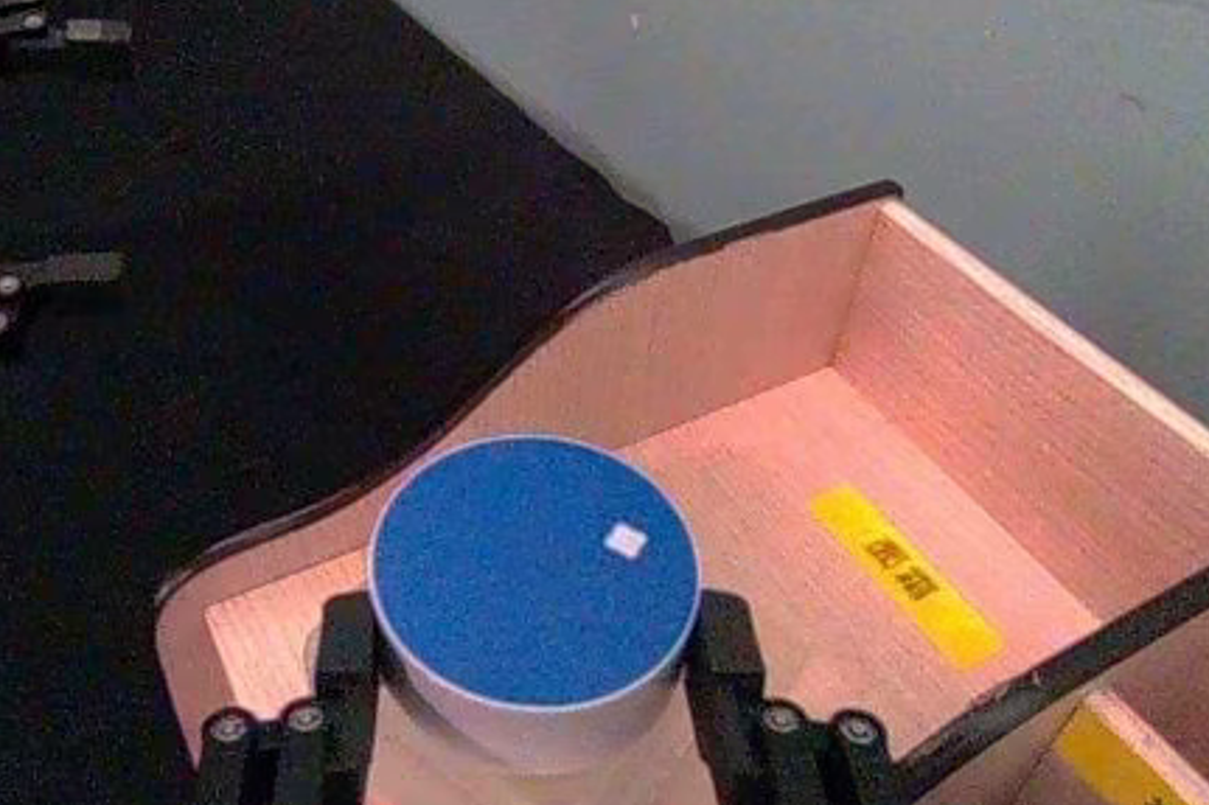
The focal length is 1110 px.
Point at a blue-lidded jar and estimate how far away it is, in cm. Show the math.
Position in the image: (523, 618)
Opposite edges: (408, 478), (665, 703)
Size in pixels = √((665 - 408)² + (703 - 478)²) = 342 px
Physical size ≈ 4.7 cm
Depth = focal length · physical size / size in pixels = 1110 · 4.7 / 342 = 15.3 cm
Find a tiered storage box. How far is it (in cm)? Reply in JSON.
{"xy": [598, 377], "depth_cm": 25.0}
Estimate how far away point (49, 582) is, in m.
0.33
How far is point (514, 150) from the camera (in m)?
0.53
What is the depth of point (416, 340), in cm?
42.3
